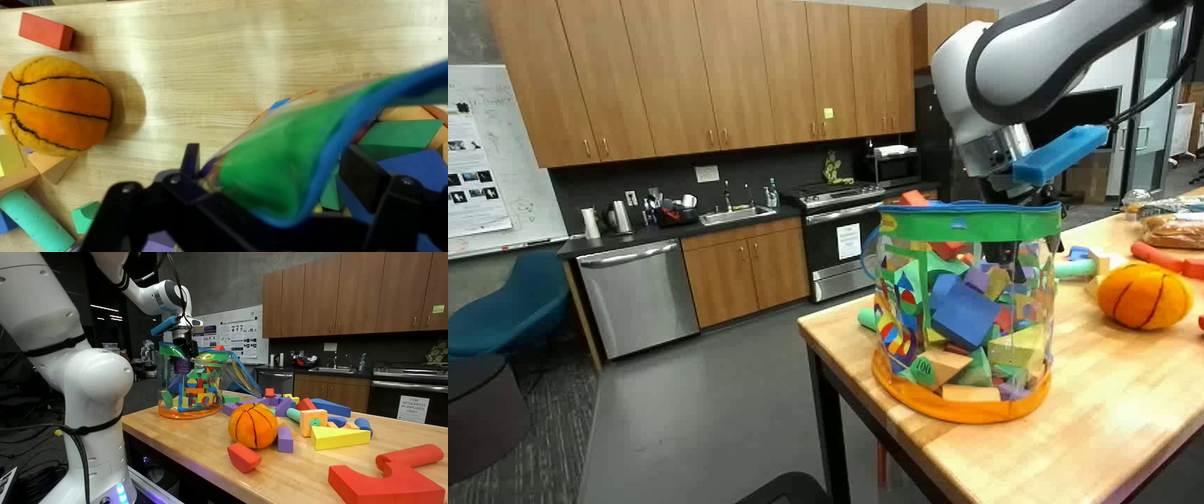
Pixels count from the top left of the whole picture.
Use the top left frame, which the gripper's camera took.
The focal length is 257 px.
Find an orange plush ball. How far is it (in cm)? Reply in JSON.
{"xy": [56, 105], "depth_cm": 30.2}
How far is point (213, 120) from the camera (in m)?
0.343
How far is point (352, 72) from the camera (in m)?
0.292
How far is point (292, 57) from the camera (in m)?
0.306
